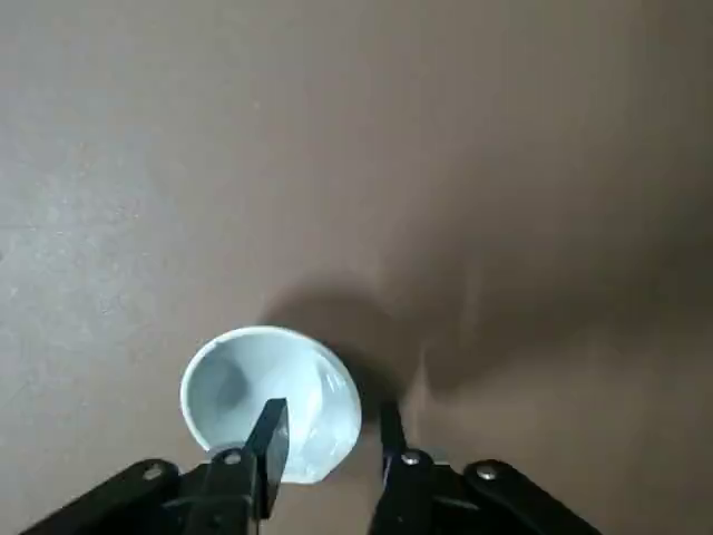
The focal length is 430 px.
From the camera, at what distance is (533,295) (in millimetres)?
156

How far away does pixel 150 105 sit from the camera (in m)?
0.146

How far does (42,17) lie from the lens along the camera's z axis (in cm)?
14.0

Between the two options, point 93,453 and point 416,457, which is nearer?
point 416,457

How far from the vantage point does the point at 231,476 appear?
0.100m

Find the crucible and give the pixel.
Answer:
(270,392)

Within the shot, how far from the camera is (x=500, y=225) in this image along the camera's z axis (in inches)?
5.88

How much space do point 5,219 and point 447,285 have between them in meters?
0.169

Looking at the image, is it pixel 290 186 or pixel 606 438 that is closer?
pixel 290 186

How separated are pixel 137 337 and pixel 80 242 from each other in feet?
0.140

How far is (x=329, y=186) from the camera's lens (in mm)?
150

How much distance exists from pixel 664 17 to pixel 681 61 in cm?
1.4

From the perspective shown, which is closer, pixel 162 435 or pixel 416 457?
pixel 416 457

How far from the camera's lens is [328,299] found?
6.41 inches

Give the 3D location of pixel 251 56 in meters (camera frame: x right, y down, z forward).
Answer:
(-0.035, -0.069, 0.139)

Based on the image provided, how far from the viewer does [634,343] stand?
159 mm

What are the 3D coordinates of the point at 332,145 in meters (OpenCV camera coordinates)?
(-0.009, -0.042, 0.145)
